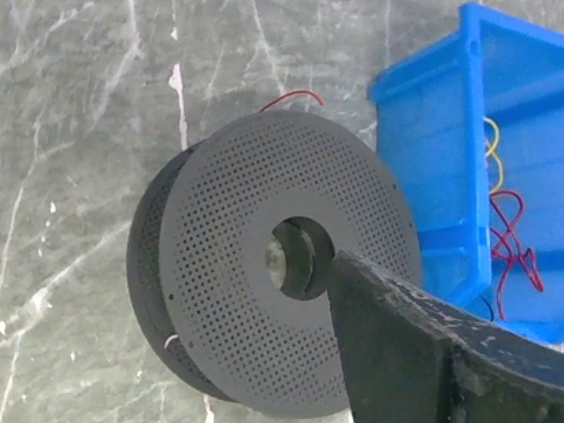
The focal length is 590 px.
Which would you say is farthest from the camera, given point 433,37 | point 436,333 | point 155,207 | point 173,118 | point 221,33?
point 433,37

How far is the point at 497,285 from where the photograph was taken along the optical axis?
55.1 cm

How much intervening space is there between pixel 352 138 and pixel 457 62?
95 millimetres

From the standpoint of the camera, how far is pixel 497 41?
483mm

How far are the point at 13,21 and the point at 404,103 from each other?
31.0cm

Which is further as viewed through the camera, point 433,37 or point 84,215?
point 433,37

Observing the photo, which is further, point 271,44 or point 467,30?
point 271,44

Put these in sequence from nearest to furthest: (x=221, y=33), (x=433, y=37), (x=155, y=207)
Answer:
(x=155, y=207)
(x=221, y=33)
(x=433, y=37)

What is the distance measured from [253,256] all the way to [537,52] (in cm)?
29.9

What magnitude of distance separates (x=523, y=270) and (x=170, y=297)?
0.33 meters

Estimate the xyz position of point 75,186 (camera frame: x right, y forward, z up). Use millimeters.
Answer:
(-139, 384, 16)

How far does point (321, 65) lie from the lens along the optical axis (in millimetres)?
513

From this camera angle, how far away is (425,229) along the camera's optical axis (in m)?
0.45

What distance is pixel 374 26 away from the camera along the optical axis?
1.812 ft

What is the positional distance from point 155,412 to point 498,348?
34.5 centimetres

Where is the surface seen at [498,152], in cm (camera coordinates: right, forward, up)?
(19.5, 58.0, 5.5)

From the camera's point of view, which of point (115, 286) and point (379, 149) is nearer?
point (115, 286)

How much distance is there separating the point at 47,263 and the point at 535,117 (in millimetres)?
432

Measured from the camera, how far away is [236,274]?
0.37 m

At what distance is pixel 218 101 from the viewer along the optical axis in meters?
0.45

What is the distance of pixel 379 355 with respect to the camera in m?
0.12

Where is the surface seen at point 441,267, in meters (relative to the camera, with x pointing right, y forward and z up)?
(0.107, 0.435, -0.038)

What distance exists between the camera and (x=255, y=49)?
47.9cm
